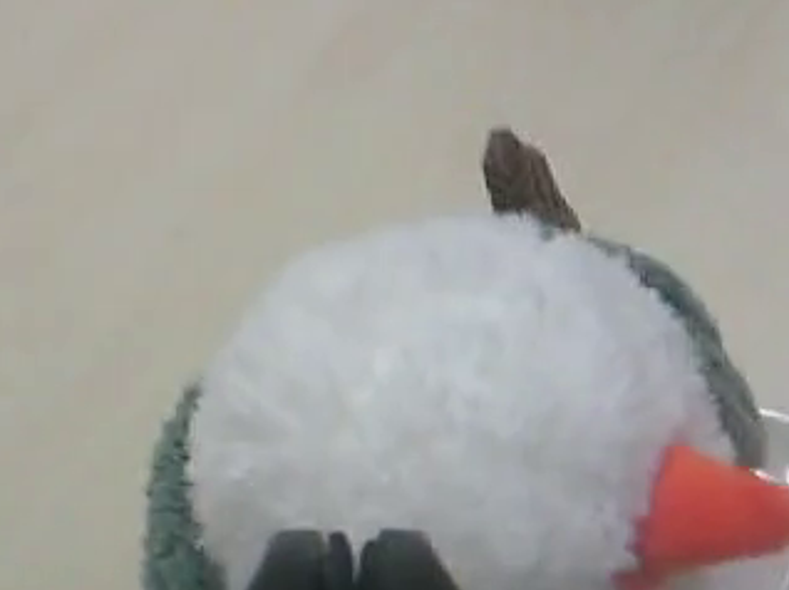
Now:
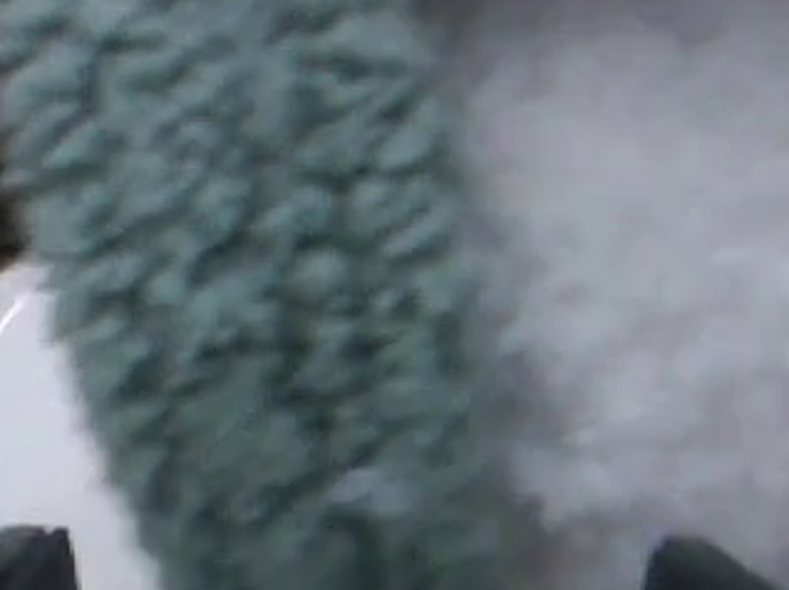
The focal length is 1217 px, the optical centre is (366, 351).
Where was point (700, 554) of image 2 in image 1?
on the gripper
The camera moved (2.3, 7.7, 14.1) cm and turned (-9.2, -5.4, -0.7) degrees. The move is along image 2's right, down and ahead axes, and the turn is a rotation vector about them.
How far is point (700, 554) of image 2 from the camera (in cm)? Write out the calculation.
In image 1: it moves with the camera, so can't triangulate
Depth ≈ 11.4 cm
